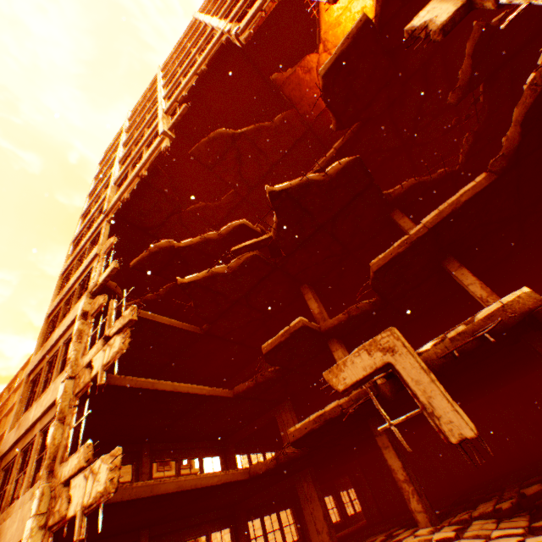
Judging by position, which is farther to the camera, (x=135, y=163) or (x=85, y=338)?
(x=135, y=163)

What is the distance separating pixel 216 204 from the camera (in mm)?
15328

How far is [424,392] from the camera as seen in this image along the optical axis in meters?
4.07

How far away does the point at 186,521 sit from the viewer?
38.7 ft

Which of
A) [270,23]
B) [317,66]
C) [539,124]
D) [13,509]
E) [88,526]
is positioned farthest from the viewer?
[270,23]

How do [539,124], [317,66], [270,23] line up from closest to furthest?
[539,124], [317,66], [270,23]

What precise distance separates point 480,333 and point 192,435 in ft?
46.0

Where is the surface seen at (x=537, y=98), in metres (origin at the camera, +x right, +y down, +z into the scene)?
(5.44, -3.52, 5.53)

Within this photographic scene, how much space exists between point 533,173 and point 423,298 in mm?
5171

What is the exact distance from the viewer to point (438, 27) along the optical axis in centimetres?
380

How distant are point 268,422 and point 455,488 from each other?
936cm

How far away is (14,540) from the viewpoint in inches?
232

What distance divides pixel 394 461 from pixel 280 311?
7.59 meters

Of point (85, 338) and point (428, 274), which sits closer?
point (85, 338)

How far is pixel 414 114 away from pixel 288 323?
11551 mm

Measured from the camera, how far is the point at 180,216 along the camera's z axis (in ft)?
49.8

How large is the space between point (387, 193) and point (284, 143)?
244 inches

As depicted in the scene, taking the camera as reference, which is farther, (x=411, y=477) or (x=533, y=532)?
(x=411, y=477)

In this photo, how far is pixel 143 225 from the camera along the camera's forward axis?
14984mm

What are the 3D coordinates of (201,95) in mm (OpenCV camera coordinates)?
(-3599, -9164, 14133)

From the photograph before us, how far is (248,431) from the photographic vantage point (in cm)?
1498

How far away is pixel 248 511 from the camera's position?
46.6ft

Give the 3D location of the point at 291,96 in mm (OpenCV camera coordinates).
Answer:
(968, -8162, 12648)
